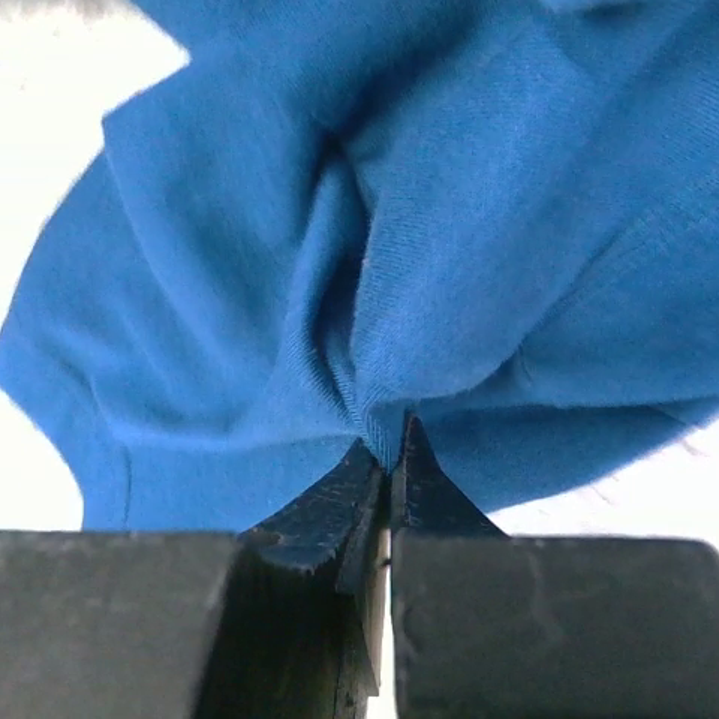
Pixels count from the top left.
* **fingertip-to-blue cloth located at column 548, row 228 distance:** 6 cm
